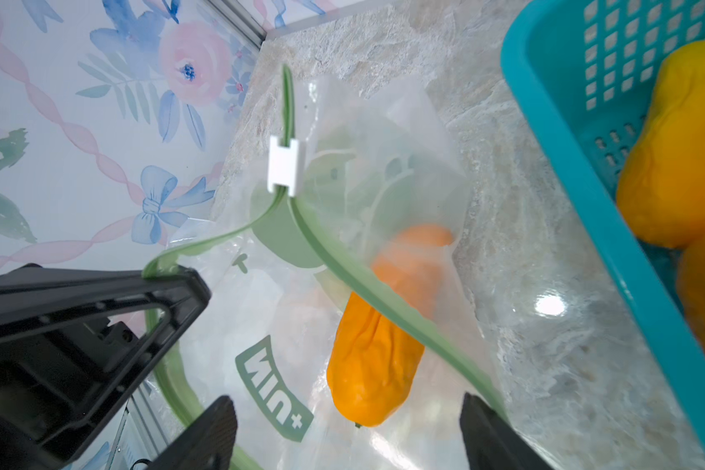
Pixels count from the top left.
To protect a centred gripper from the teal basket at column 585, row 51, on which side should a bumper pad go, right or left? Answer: right
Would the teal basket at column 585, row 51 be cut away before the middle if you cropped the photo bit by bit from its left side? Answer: no
